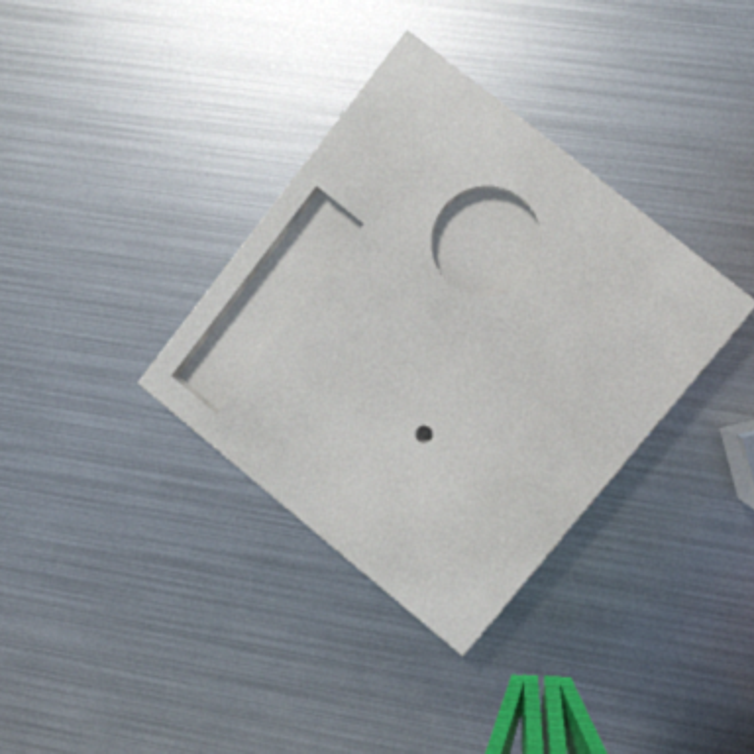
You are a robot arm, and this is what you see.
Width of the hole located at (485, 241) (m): 0.03
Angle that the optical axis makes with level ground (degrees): 78
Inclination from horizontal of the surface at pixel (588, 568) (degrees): 0
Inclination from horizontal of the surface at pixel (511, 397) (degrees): 0
